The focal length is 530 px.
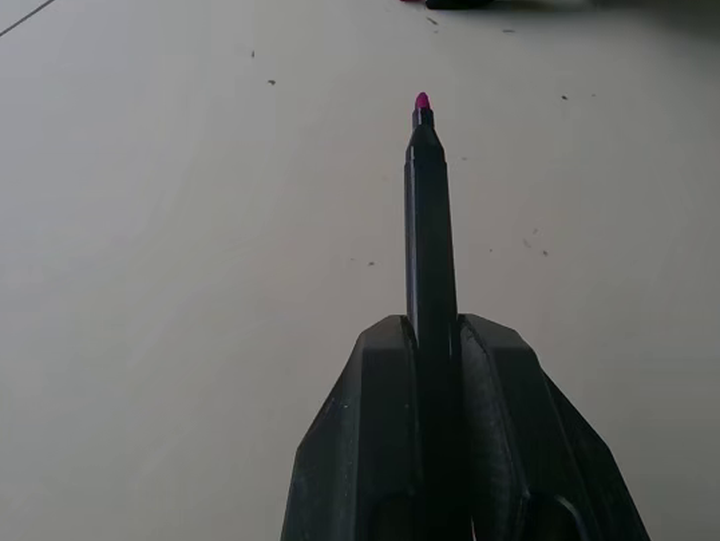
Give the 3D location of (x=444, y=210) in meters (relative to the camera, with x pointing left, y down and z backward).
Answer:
(-0.016, -0.011, -0.101)

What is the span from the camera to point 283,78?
231 millimetres

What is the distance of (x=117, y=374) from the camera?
15.7 centimetres

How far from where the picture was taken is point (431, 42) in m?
0.245

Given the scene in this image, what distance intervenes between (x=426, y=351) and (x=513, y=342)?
1.5 centimetres

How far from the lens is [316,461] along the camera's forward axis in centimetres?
6.4

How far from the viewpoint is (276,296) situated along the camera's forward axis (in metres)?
0.169

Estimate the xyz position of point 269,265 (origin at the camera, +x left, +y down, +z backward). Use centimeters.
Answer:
(3.0, -0.1, -17.6)

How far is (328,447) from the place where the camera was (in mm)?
65

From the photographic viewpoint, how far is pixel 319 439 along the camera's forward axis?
2.62 inches

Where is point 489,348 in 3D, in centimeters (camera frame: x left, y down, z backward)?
(-1.8, 1.1, -7.4)

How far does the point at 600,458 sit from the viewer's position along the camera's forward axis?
62 millimetres

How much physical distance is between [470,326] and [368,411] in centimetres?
2.7

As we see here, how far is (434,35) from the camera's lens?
24.8 centimetres

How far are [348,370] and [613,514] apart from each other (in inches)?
1.47
